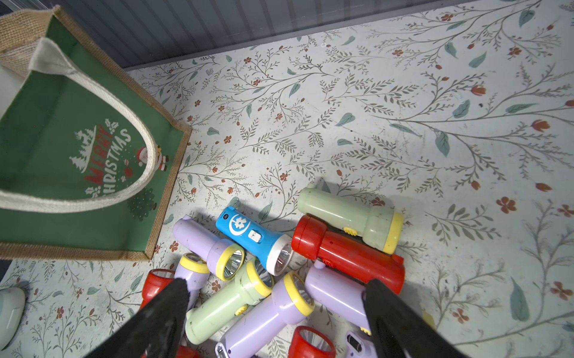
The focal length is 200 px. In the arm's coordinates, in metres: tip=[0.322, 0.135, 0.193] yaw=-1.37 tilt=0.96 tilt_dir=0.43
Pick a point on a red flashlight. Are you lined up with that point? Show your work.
Red flashlight: at (343, 254)
Spot straight below the gripper: (320, 285)
Offset right in the picture ≈ 0.028 m
Offset up in the picture ≈ 0.029 m
Picture right, in the arm's axes = (cos(yaw), sin(yaw)) = (cos(-1.37), sin(-1.37)) = (0.199, -0.980)
Picture up, in the arm's axes = (-sin(yaw), cos(yaw)) = (0.980, 0.199)
Move = offset right × picture right + offset up × picture up = 0.028 × (0.199, -0.980) + 0.029 × (0.980, 0.199) = (0.034, -0.022) m
New position = tip + move = (0.322, 0.135) + (0.034, -0.022) = (0.356, 0.113) m
Length of the move = √(0.034² + (-0.022)²) = 0.040 m
Lined up (within 0.02 m)? 0.040 ≥ 0.02, so no
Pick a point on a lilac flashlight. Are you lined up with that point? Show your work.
Lilac flashlight: at (331, 288)
Spot straight below the gripper: (320, 285)
Offset right in the picture ≈ 0.012 m
Offset up in the picture ≈ -0.003 m
Picture right, in the arm's axes = (cos(yaw), sin(yaw)) = (cos(-1.37), sin(-1.37)) = (0.199, -0.980)
Picture up, in the arm's axes = (-sin(yaw), cos(yaw)) = (0.980, 0.199)
Move = offset right × picture right + offset up × picture up = 0.012 × (0.199, -0.980) + (-0.003) × (0.980, 0.199) = (-0.001, -0.012) m
New position = tip + move = (0.322, 0.135) + (-0.001, -0.012) = (0.321, 0.123) m
Length of the move = √((-0.001)² + (-0.012)²) = 0.012 m
Lined up (within 0.02 m)? 0.012 < 0.02, so yes
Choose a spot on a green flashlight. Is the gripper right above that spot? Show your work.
Green flashlight: at (250, 287)
Spot straight below the gripper: (320, 285)
Offset right in the picture ≈ -0.079 m
Offset up in the picture ≈ -0.003 m
Picture right, in the arm's axes = (cos(yaw), sin(yaw)) = (cos(-1.37), sin(-1.37)) = (0.199, -0.980)
Picture up, in the arm's axes = (-sin(yaw), cos(yaw)) = (0.980, 0.199)
Move = offset right × picture right + offset up × picture up = -0.079 × (0.199, -0.980) + (-0.003) × (0.980, 0.199) = (-0.019, 0.077) m
New position = tip + move = (0.322, 0.135) + (-0.019, 0.077) = (0.303, 0.212) m
Length of the move = √((-0.019)² + 0.077²) = 0.079 m
Lined up (within 0.02 m)? 0.079 ≥ 0.02, so no
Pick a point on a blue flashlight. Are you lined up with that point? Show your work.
Blue flashlight: at (268, 244)
Spot straight below the gripper: (320, 285)
Offset right in the picture ≈ -0.058 m
Offset up in the picture ≈ 0.040 m
Picture right, in the arm's axes = (cos(yaw), sin(yaw)) = (cos(-1.37), sin(-1.37)) = (0.199, -0.980)
Picture up, in the arm's axes = (-sin(yaw), cos(yaw)) = (0.980, 0.199)
Move = offset right × picture right + offset up × picture up = -0.058 × (0.199, -0.980) + 0.040 × (0.980, 0.199) = (0.028, 0.065) m
New position = tip + move = (0.322, 0.135) + (0.028, 0.065) = (0.350, 0.200) m
Length of the move = √(0.028² + 0.065²) = 0.071 m
Lined up (within 0.02 m)? 0.071 ≥ 0.02, so no
